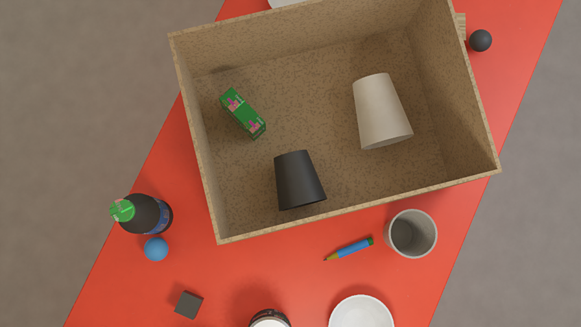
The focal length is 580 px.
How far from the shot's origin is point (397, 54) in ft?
3.41

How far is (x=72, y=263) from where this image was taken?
5.414 ft

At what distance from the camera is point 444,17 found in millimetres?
852

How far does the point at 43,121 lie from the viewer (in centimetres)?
169.8

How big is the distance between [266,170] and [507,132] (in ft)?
1.42

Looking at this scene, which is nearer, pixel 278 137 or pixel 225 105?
pixel 225 105

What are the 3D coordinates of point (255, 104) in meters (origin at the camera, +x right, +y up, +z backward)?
(-0.062, 0.104, -1.020)

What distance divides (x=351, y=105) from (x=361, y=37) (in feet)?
0.41

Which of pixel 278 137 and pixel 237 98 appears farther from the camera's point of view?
pixel 278 137

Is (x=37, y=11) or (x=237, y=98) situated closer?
(x=237, y=98)

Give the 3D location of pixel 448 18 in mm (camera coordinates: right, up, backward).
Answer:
(227, 209, -839)

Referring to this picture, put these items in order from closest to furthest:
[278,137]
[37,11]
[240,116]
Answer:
[240,116]
[278,137]
[37,11]

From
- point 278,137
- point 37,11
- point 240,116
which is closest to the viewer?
point 240,116

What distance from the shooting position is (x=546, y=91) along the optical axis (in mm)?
1757

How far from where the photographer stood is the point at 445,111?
0.95 m

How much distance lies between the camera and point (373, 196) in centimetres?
100.6

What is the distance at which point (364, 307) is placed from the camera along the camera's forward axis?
97.8cm

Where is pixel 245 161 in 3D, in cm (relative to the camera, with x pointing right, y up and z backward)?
(-7.8, 0.3, -100.7)

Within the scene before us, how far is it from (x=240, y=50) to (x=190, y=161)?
213mm

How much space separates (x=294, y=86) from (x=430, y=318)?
0.46 m

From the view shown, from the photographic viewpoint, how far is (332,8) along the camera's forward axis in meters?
0.86

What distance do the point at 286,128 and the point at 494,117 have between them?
36.9 cm

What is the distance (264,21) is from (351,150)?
0.949 feet
